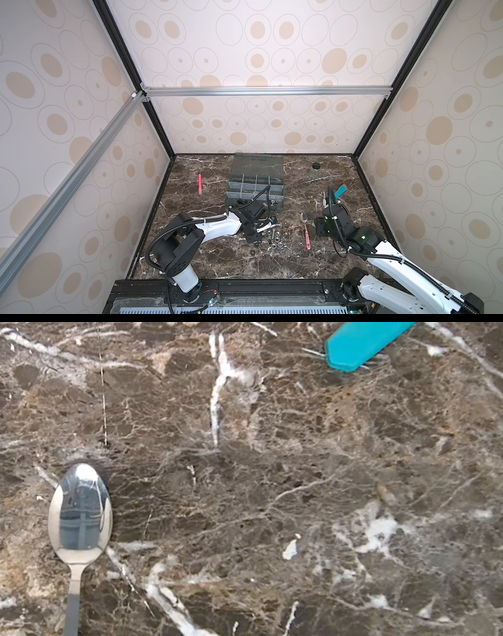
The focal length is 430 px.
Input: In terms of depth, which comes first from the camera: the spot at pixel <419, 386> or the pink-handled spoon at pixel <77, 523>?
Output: Weighing the spot at pixel <419, 386> against the pink-handled spoon at pixel <77, 523> for camera distance, the nearer is the pink-handled spoon at pixel <77, 523>.
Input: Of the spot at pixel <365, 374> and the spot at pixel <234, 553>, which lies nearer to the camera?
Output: Looking at the spot at pixel <365, 374> and the spot at pixel <234, 553>, the camera sits closer to the spot at pixel <234, 553>.
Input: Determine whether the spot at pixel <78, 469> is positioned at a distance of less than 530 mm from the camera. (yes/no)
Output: Yes
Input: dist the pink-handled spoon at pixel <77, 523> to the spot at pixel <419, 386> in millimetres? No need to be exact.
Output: The distance from the pink-handled spoon at pixel <77, 523> to the spot at pixel <419, 386> is 210 mm.
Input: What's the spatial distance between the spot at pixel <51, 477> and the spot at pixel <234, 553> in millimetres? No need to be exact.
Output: In the real scene, the spot at pixel <51, 477> and the spot at pixel <234, 553> are separated by 111 mm, point to point.
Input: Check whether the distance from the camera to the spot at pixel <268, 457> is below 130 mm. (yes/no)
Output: No
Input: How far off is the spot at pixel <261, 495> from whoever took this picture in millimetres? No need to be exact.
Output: Relative to the camera, the spot at pixel <261, 495> sits at a depth of 253 mm.
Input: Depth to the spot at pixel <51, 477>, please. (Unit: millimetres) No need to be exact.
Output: The spot at pixel <51, 477> sits 229 mm from the camera.
